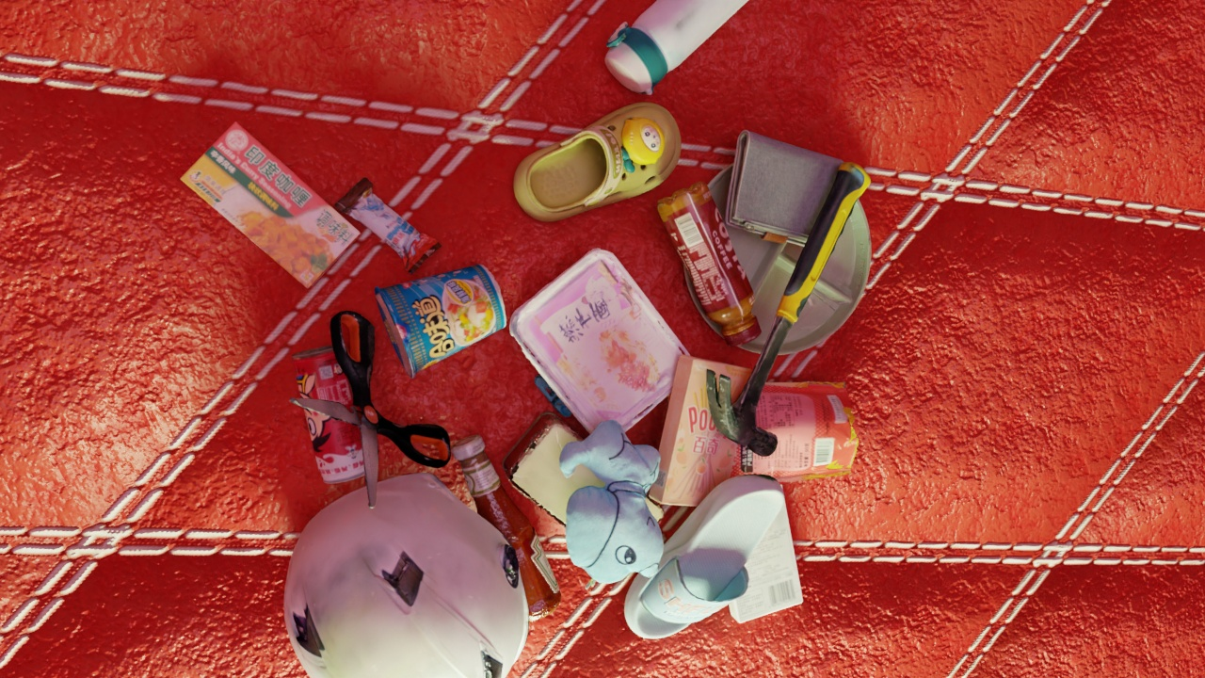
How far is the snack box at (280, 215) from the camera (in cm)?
84.9
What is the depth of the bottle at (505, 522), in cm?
91.7
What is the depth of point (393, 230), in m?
0.864
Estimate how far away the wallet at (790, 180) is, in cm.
93.7
